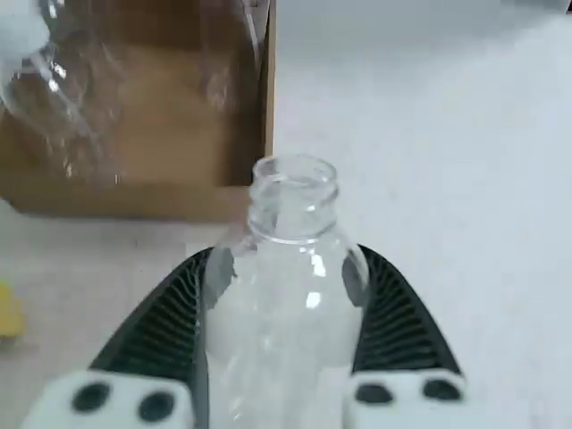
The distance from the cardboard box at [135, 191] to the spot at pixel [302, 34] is twenty-six centimetres.
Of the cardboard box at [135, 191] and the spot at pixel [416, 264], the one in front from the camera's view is the cardboard box at [135, 191].
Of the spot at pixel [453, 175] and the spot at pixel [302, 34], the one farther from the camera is the spot at pixel [302, 34].
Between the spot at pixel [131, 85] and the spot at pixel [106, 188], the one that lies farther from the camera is the spot at pixel [131, 85].
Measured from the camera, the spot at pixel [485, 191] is thirty-four centimetres away.
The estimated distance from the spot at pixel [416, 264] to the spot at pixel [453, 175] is ten centimetres.
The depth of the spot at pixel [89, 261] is twenty-six centimetres.
